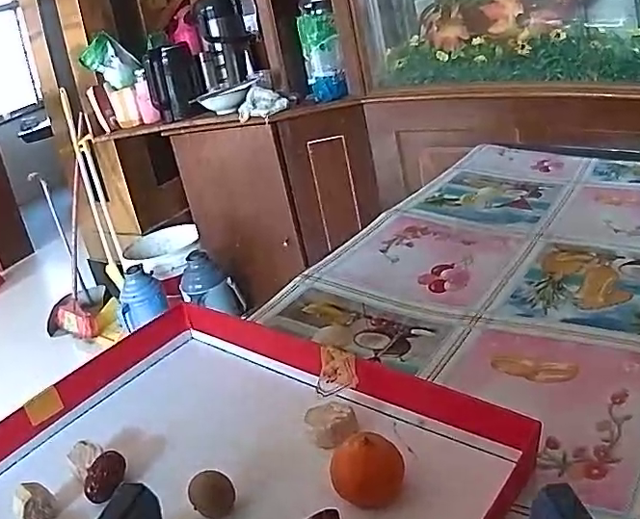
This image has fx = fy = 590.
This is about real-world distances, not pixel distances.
- dist the point at column 66, row 341 to the point at column 293, row 124: 136 centimetres.
- dist the point at column 451, row 272 to the point at column 53, row 4: 208 centimetres.
- dist the point at column 129, row 180 to the point at column 382, row 97: 106 centimetres.
